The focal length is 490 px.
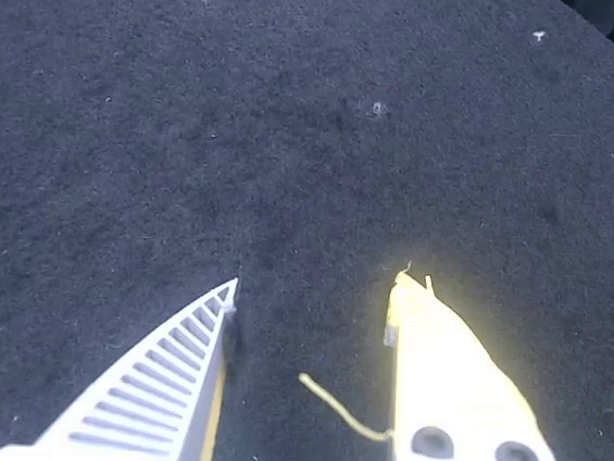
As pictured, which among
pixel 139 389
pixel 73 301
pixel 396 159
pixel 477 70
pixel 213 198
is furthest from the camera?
pixel 477 70

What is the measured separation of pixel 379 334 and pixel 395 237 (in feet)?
0.147

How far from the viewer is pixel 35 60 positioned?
0.660ft

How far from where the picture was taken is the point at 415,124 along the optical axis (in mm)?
251

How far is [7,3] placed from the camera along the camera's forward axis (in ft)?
0.688

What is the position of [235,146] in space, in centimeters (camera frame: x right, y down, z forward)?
(-3.1, -3.6, 21.2)

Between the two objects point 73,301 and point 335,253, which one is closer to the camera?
point 73,301

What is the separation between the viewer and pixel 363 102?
24.7 centimetres

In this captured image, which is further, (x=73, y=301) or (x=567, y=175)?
(x=567, y=175)

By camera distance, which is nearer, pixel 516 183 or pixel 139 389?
pixel 139 389

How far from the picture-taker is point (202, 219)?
19.2cm

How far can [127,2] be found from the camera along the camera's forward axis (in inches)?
9.05

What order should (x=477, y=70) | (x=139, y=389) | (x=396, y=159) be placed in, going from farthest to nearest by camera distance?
(x=477, y=70) → (x=396, y=159) → (x=139, y=389)

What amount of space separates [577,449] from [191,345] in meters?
0.171

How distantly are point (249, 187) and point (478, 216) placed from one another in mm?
110

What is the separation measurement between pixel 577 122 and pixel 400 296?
8.89 inches

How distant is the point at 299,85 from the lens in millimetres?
239

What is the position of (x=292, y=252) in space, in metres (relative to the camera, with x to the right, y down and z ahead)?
(-0.006, 0.009, 0.197)

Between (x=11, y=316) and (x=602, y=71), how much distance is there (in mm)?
359

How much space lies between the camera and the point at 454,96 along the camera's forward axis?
0.885 feet

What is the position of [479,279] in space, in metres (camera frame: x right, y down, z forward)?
(0.076, 0.022, 0.219)

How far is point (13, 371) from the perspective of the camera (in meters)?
0.151

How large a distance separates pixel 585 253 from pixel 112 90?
0.763 ft
